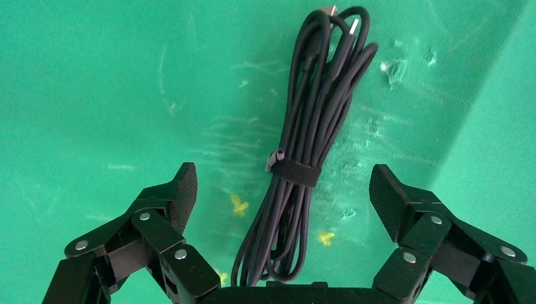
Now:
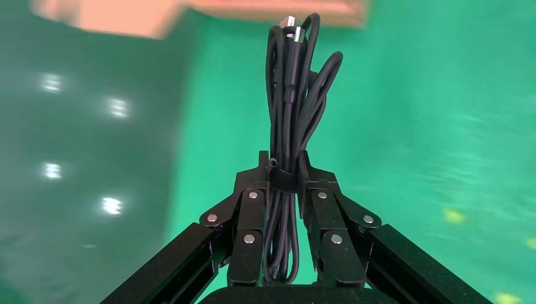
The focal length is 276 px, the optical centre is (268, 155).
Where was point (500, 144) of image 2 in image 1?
[349, 129]
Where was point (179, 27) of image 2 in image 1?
out of view
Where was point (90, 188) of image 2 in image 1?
out of view
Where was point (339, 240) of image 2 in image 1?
on the gripper
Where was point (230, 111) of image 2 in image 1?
out of view
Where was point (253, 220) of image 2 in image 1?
on the gripper
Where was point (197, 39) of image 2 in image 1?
out of view
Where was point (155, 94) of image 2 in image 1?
out of view
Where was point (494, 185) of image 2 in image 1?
[340, 181]
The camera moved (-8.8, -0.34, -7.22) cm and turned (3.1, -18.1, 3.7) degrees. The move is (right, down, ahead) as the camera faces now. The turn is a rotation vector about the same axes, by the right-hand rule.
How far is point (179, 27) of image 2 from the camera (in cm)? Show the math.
Same point in image 1: out of view, so can't triangulate
Depth by eye ≈ 29.9 cm
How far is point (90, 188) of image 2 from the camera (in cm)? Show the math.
Same point in image 1: out of view, so can't triangulate
Depth by eye ≈ 39.6 cm
